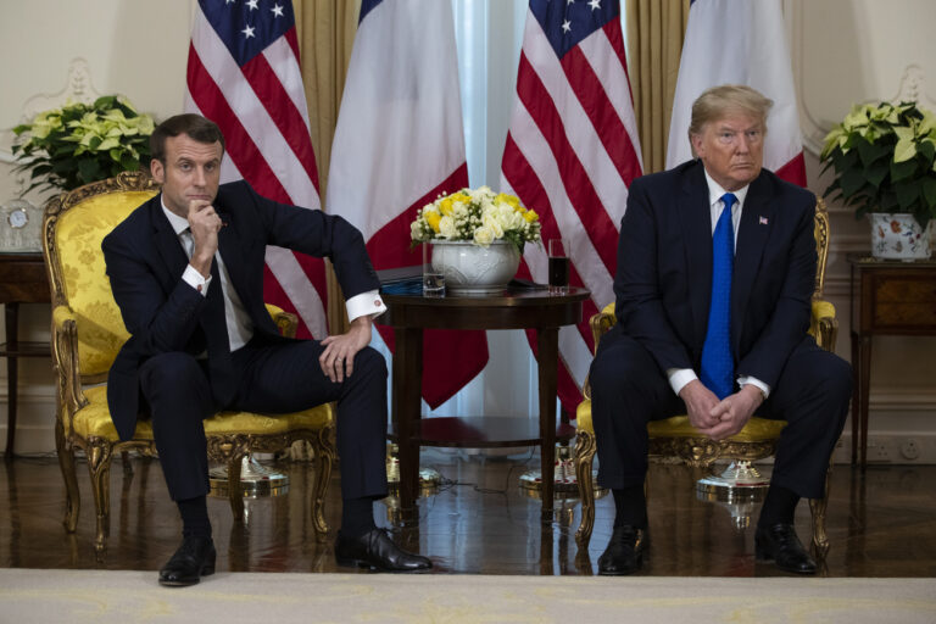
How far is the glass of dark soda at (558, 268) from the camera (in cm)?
839.1
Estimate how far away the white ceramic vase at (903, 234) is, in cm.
936.7
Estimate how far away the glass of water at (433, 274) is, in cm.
780.1
